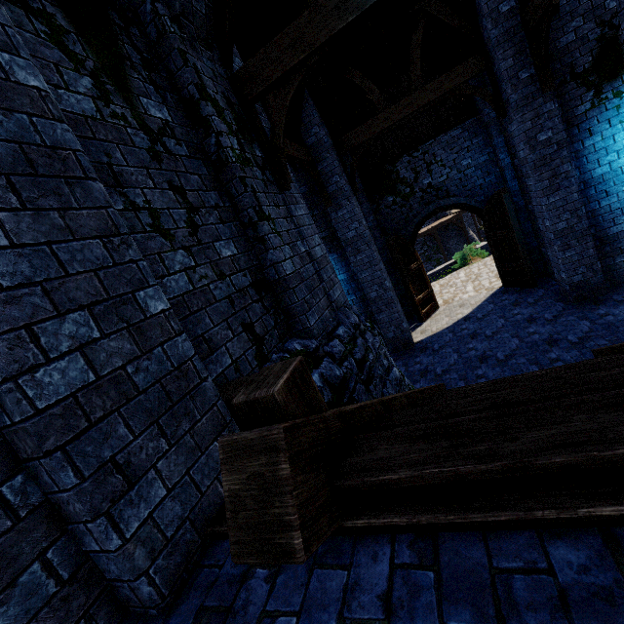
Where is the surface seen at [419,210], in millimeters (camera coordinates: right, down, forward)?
(4128, -3903, 11953)

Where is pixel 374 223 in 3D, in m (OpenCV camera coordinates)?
(2.46, -3.45, 12.19)

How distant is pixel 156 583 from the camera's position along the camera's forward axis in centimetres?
155

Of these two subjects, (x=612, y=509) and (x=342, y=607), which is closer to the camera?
(x=612, y=509)

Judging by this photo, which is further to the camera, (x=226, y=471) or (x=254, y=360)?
(x=254, y=360)

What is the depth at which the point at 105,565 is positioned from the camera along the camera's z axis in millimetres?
1555

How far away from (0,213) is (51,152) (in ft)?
1.80

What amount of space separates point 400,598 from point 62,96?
365 cm

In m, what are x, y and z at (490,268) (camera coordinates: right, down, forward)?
(8.53, -2.07, 14.87)

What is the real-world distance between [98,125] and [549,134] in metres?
9.46

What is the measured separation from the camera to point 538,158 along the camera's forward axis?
307 inches

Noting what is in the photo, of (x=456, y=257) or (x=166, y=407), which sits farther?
(x=456, y=257)

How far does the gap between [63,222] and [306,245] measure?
3.49 metres

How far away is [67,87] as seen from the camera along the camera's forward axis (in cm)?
239

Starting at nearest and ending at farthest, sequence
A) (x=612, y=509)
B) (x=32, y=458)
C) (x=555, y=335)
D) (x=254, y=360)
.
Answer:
1. (x=612, y=509)
2. (x=32, y=458)
3. (x=254, y=360)
4. (x=555, y=335)

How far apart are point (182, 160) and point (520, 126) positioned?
27.5 ft

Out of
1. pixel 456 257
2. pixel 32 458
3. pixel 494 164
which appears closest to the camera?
pixel 32 458

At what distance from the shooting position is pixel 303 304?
4082 millimetres

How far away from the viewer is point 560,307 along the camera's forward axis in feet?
28.4

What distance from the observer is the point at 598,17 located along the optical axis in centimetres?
691

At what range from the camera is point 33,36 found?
7.47 ft

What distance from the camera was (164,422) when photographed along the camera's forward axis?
187 centimetres

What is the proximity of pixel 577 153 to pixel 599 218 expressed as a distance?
175 centimetres
